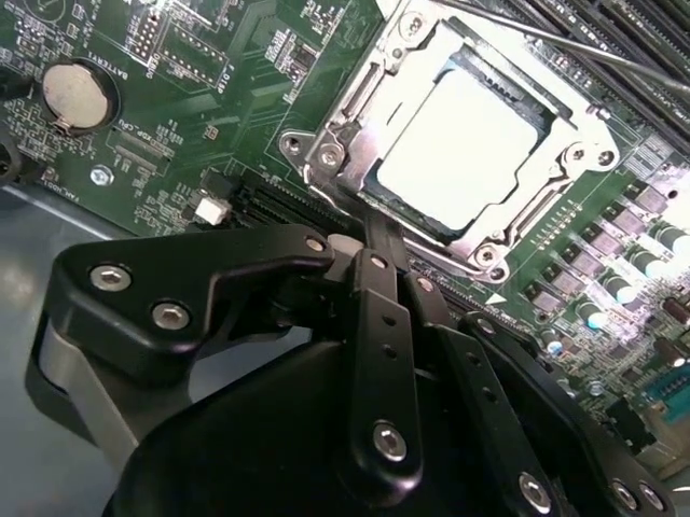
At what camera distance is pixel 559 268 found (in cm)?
16.8

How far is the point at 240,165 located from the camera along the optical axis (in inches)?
6.05

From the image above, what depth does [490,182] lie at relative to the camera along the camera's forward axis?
0.149m

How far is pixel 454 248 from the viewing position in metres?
0.162

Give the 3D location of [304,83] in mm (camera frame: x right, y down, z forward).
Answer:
(-13, -57, 141)

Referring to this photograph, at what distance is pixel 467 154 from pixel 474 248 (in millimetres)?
37

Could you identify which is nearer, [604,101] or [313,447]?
[313,447]

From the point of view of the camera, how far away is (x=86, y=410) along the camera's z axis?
6.9 centimetres

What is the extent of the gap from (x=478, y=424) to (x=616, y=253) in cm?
13.0

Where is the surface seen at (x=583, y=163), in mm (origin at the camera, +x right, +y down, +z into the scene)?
(83, -32, 147)

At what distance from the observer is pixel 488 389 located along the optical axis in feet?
0.279

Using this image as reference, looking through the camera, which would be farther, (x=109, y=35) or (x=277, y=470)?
(x=109, y=35)

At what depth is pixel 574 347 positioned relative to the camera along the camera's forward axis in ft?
0.631

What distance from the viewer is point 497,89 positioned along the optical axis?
0.138m

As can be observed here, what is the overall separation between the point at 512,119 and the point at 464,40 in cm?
2.9

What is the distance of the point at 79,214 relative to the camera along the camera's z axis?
0.160m

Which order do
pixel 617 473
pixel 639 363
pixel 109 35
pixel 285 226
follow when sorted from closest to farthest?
pixel 617 473
pixel 285 226
pixel 109 35
pixel 639 363

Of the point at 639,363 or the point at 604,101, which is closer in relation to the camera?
the point at 604,101

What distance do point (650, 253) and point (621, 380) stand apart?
7.1 cm

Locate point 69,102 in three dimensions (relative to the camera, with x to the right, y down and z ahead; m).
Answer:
(-0.089, -0.050, 0.138)

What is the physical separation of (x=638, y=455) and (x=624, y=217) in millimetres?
113

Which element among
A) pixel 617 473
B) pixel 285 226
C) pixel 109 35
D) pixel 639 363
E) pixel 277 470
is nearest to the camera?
pixel 277 470

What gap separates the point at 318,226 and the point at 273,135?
0.037 m
